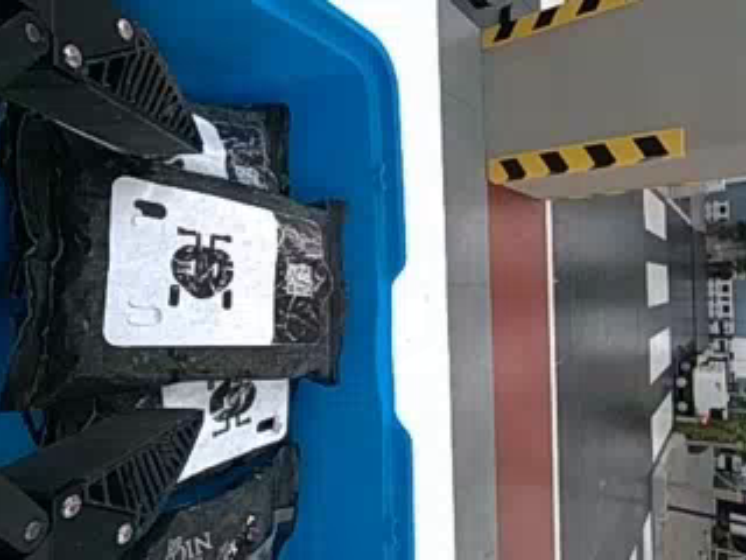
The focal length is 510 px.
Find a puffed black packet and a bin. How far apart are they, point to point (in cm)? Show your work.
Puffed black packet: at (178, 267), depth ≈ 18.1 cm
Bin: at (255, 52), depth ≈ 23.4 cm
Difference across the image ≈ 10.2 cm
Depth difference = 23.4 − 18.1 = 5.3 cm
Distance = √(difference across the image² + depth difference²) = √(10.2² + 5.3²) = 11.5 cm
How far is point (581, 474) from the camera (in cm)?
362.2
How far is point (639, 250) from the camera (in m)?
5.78
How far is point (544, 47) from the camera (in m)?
2.20
